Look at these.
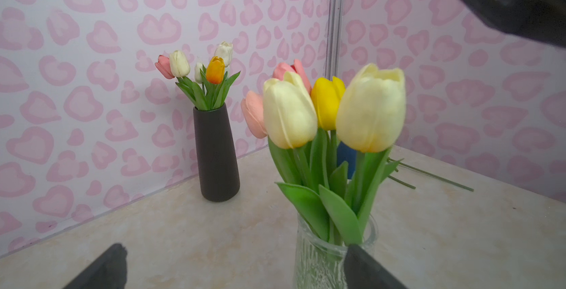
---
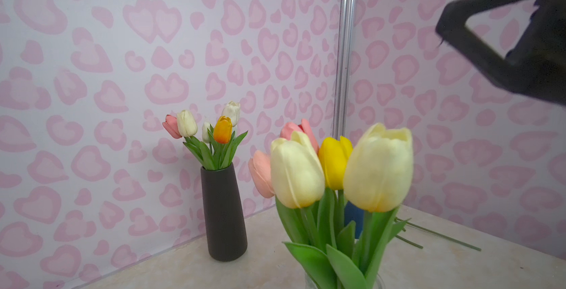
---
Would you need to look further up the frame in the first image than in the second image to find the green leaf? yes
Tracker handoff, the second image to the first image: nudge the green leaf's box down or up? up
